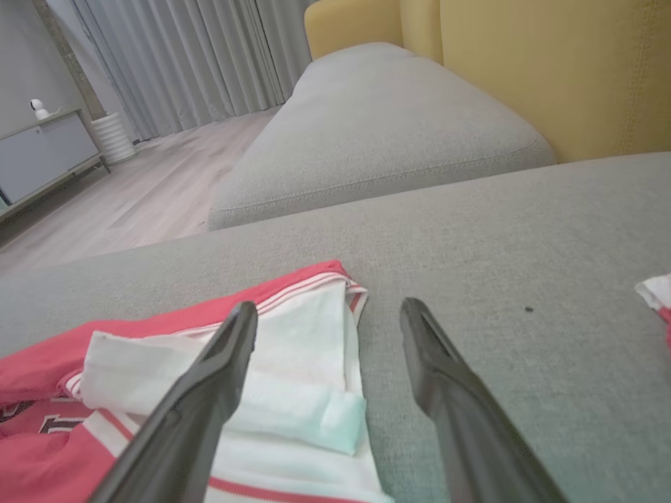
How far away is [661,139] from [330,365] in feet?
1.69

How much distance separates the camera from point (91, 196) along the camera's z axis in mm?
2281

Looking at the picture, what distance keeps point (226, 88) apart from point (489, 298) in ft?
12.08

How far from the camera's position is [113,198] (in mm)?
2092

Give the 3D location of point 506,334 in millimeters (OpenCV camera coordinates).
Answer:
(88, 43, 184)

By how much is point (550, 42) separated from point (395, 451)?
650mm

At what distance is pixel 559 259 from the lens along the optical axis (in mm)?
227

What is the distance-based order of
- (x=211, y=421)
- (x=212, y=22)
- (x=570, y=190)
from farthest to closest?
1. (x=212, y=22)
2. (x=570, y=190)
3. (x=211, y=421)

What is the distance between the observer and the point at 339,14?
7.889 feet

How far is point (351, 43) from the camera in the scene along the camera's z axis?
8.063 feet

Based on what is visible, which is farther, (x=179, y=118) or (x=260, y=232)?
(x=179, y=118)

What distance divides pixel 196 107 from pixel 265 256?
3677 millimetres

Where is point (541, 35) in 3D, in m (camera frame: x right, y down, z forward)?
(0.322, -0.338, 0.588)

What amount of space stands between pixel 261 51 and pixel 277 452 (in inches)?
142.49

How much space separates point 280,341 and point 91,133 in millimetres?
3169

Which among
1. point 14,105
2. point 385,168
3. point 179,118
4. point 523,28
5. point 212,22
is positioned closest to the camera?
point 385,168

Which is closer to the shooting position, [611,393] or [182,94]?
[611,393]

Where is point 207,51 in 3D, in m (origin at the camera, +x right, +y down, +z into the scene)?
(-1.124, -1.748, 3.240)

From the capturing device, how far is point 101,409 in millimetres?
170

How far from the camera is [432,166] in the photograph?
0.53 m

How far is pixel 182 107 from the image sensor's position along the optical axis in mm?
3484

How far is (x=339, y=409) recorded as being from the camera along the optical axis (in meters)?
0.15

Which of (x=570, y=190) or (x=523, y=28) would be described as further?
(x=523, y=28)
